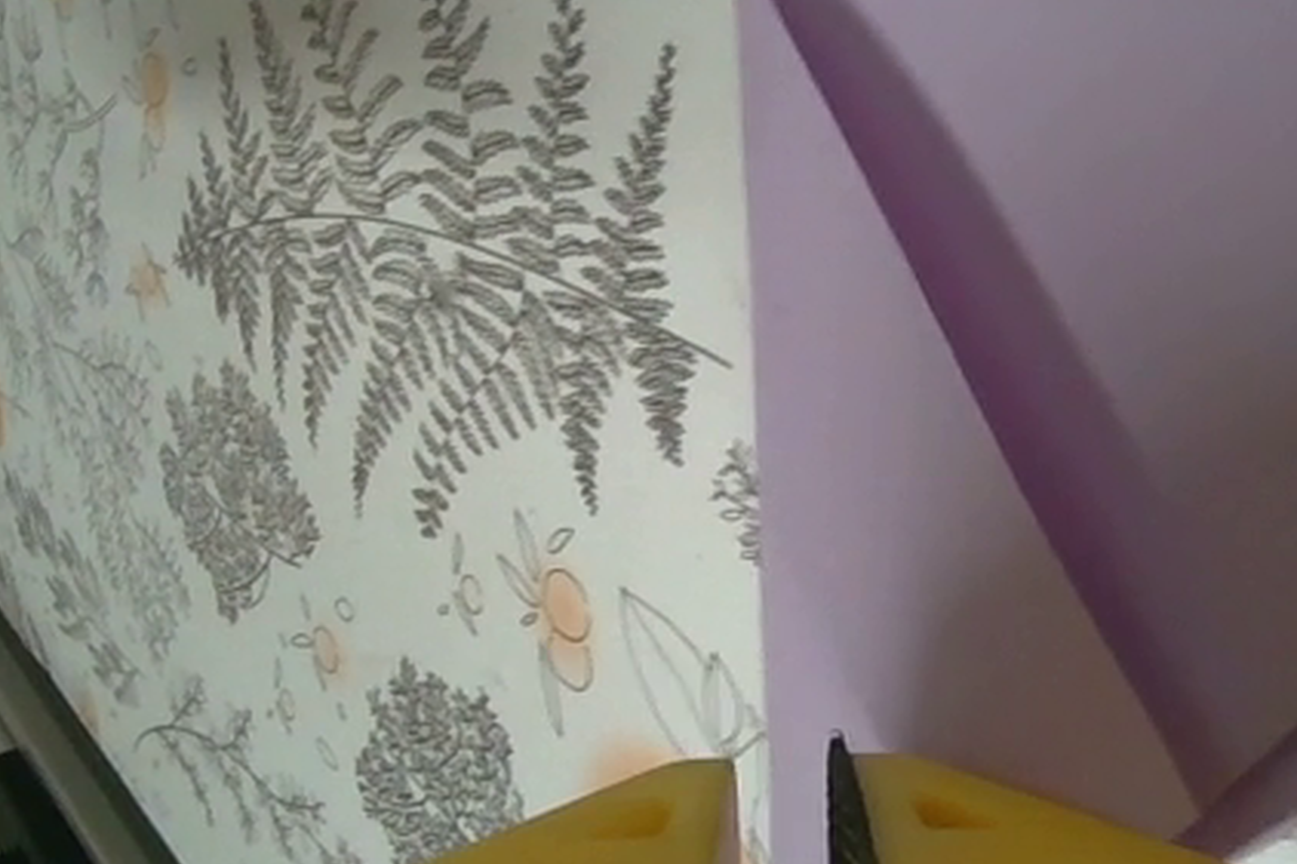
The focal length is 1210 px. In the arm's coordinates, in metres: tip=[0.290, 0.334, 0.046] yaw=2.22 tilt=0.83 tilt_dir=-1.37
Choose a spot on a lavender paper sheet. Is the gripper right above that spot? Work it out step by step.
Lavender paper sheet: pixel (1249, 59)
Going straight down, the gripper lands at: (1007, 697)
Offset right in the picture ≈ 0.021 m
Offset up in the picture ≈ 0.057 m
Picture right, in the arm's axes = (cos(yaw), sin(yaw)) = (cos(2.22), sin(2.22)) = (-0.605, 0.797)
Picture up, in the arm's axes = (-sin(yaw), cos(yaw)) = (-0.797, -0.605)
Move = offset right × picture right + offset up × picture up = 0.021 × (-0.605, 0.797) + 0.057 × (-0.797, -0.605) = (-0.058, -0.018) m
New position = tip + move = (0.290, 0.334) + (-0.058, -0.018) = (0.232, 0.316) m
Distance to move = √((-0.058)² + (-0.018)²) = 0.061 m
Lined up (within 0.02 m)? 0.061 ≥ 0.02, so no
